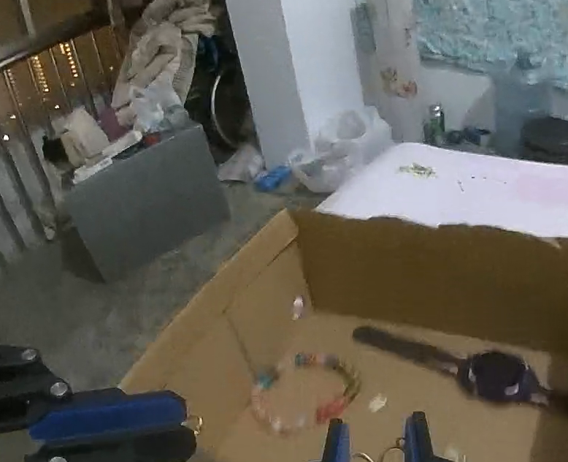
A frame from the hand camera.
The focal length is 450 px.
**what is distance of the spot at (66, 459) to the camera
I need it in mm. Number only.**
139

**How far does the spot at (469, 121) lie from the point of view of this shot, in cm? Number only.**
190.7

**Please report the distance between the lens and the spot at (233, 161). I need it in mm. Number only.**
2096

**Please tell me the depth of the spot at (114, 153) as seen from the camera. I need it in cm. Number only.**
153.3

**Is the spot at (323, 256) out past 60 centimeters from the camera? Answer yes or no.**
No

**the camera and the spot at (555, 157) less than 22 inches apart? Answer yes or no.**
No

